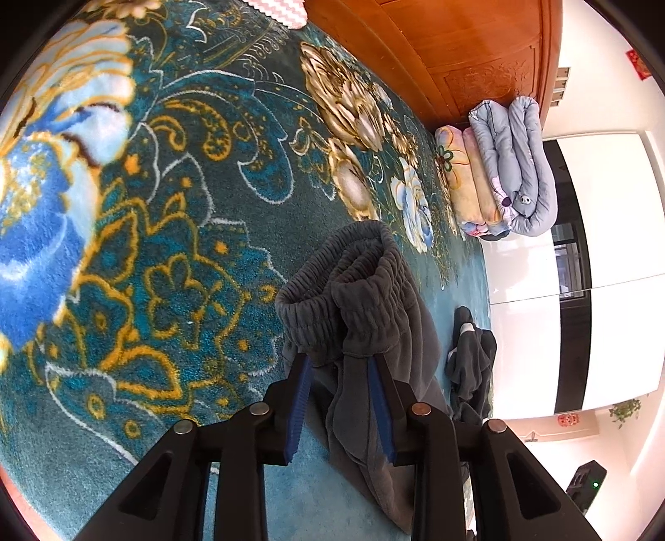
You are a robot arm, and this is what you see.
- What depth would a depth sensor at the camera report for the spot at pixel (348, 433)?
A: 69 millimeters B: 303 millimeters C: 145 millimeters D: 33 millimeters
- C
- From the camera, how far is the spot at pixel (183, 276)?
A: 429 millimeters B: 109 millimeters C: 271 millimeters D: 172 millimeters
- B
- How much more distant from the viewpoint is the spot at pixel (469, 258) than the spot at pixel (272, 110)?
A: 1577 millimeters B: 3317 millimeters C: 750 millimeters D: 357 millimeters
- C
